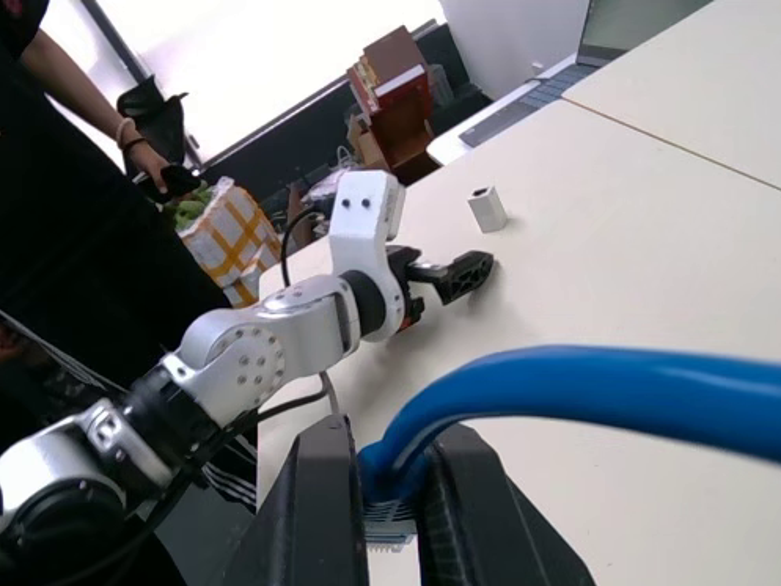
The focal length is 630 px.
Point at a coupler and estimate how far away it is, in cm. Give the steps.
Location: (489, 208)
Edges: (478, 188), (497, 230)
Size in pixels = √((497 − 478)² + (230 − 188)²) = 46 px
Real size ≈ 3.9 cm
Depth = focal length × real size ÷ size in pixels = 630 × 3.9 ÷ 46 = 53.4 cm
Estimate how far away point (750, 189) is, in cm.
40.5
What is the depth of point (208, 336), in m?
0.366
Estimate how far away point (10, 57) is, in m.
0.946
